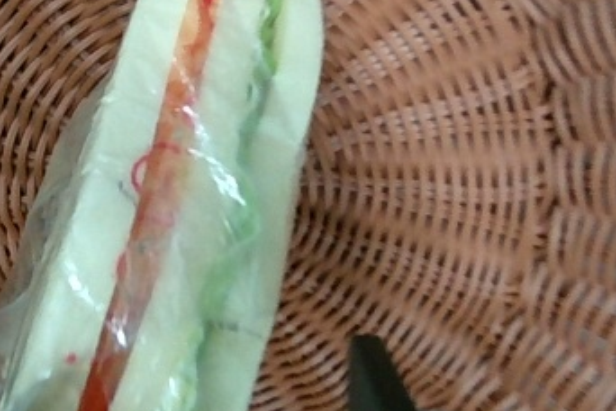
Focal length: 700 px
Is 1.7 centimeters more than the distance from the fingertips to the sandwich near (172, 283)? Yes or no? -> No
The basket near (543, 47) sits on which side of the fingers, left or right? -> Right
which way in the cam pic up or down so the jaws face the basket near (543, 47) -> Up
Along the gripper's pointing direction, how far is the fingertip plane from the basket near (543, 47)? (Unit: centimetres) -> 5.5 centimeters
